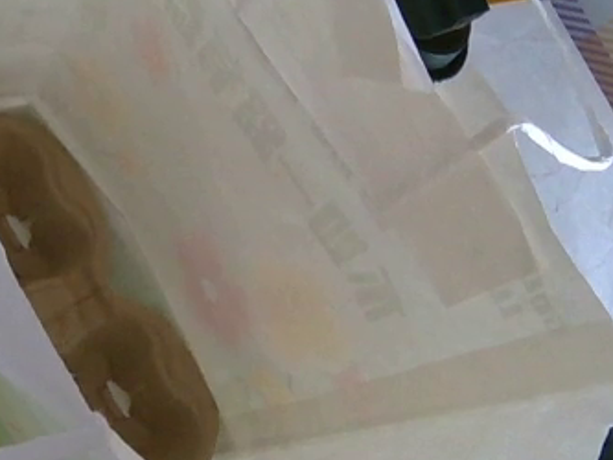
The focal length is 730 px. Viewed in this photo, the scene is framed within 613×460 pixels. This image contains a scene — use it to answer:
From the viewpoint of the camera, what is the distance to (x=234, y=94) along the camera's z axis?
25.1 cm

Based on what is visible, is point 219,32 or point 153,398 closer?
point 219,32

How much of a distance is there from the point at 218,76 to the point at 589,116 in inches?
19.74

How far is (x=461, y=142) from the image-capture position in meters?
0.202

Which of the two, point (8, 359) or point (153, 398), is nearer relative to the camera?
point (8, 359)

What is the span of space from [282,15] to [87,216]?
0.584 feet

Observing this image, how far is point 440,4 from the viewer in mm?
345

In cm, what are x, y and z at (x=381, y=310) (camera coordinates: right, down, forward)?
(2.5, 2.7, 25.0)

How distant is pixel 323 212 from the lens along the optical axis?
248 mm

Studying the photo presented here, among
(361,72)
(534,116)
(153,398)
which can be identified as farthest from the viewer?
(534,116)

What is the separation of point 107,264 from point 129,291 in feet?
0.060

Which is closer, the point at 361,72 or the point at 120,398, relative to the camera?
the point at 361,72

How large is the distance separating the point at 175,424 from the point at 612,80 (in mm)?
598

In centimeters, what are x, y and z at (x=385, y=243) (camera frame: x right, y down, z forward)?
(2.4, 0.5, 23.6)

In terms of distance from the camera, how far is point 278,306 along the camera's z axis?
0.288 m

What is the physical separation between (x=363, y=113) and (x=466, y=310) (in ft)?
0.217

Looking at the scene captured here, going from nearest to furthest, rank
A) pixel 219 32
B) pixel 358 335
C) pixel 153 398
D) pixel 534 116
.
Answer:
pixel 219 32
pixel 358 335
pixel 153 398
pixel 534 116

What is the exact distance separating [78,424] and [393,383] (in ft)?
0.533

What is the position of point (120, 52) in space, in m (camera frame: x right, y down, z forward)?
(-0.075, -0.072, 0.289)

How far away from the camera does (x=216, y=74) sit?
0.253m

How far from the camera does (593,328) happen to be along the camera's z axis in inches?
7.65

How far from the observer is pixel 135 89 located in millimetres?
294

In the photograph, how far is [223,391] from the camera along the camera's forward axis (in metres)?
0.346
